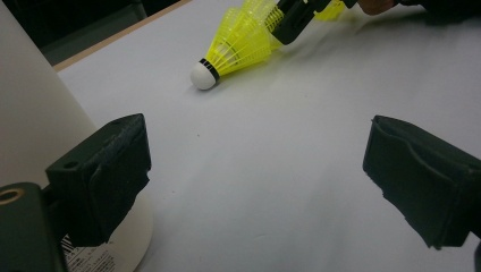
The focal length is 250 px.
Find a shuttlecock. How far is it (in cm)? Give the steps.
Pixel: (243, 45)
Edges: (222, 21), (246, 66)
Size in pixels = √((246 - 222)² + (66 - 21)²) = 51 px
Physical size ≈ 5.2 cm
Depth = focal length · physical size / size in pixels = 250 · 5.2 / 51 = 25.5 cm
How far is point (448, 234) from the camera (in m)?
0.063
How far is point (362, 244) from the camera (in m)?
0.127
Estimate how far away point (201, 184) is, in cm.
17.2
